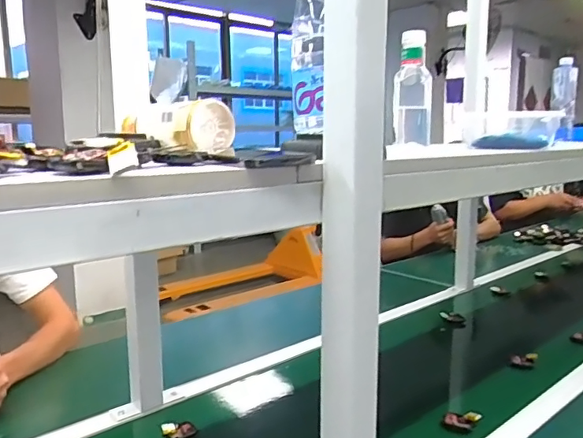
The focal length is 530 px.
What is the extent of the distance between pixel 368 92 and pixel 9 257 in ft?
0.99

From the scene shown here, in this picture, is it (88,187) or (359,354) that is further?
(359,354)

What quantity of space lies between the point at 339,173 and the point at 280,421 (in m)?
0.80

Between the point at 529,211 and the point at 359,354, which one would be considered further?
the point at 529,211

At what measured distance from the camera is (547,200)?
81.01 inches

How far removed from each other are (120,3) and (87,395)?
0.77m

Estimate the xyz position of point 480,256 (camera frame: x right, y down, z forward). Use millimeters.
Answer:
(661, 131, 1840)

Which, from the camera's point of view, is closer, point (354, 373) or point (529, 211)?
point (354, 373)

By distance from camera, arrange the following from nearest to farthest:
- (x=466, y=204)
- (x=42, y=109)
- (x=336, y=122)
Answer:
(x=336, y=122), (x=466, y=204), (x=42, y=109)

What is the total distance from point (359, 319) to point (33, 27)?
2.56 meters

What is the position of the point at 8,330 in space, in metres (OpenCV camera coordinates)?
(-0.593, 0.234, 1.104)

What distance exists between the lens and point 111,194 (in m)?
0.35

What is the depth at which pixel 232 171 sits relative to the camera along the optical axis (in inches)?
16.55

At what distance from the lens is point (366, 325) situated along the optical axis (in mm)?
490

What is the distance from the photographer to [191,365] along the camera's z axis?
2.11m

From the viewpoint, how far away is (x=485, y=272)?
6.058 ft

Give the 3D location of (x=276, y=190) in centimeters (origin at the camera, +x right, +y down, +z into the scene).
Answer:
(-1.3, -2.5, 45.3)

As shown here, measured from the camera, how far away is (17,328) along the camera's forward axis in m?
1.11

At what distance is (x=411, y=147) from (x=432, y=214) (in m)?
0.86

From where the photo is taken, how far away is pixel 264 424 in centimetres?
112.6

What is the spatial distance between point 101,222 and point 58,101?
96.64 inches

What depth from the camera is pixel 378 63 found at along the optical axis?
45.7 cm

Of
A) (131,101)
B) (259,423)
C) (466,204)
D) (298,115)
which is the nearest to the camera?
(298,115)
